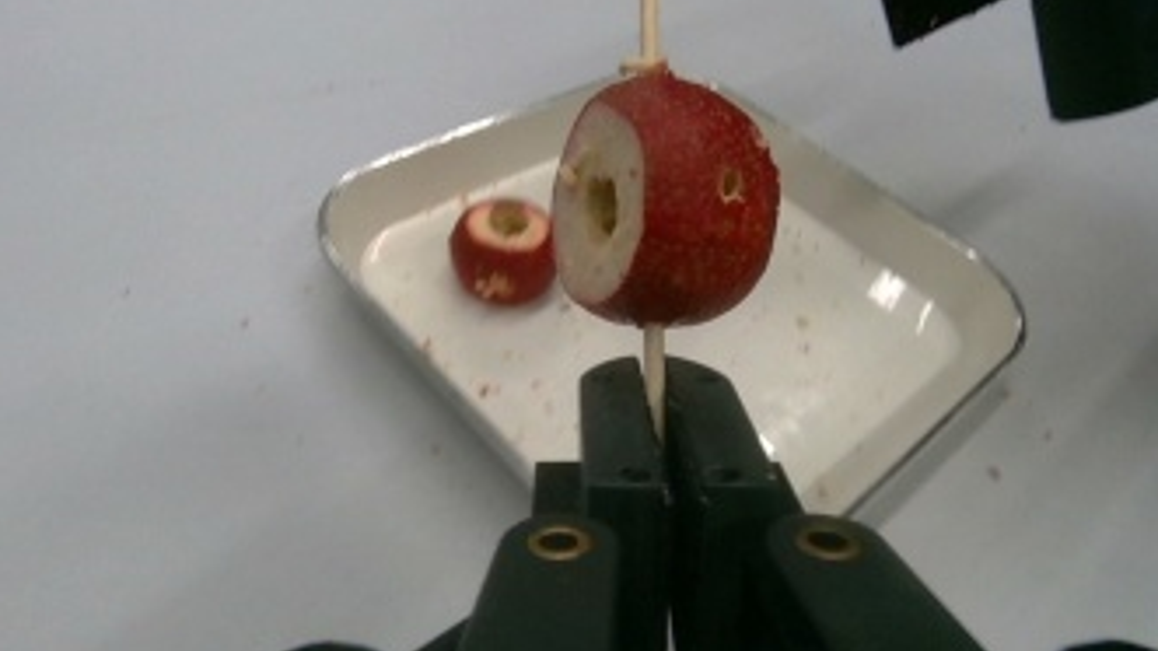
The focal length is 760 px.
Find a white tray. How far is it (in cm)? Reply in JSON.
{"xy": [865, 341], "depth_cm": 21.2}
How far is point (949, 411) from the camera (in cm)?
17.8
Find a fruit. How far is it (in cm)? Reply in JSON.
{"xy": [666, 180], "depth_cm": 7.6}
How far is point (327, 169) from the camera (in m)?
0.233
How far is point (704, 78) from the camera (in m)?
0.299
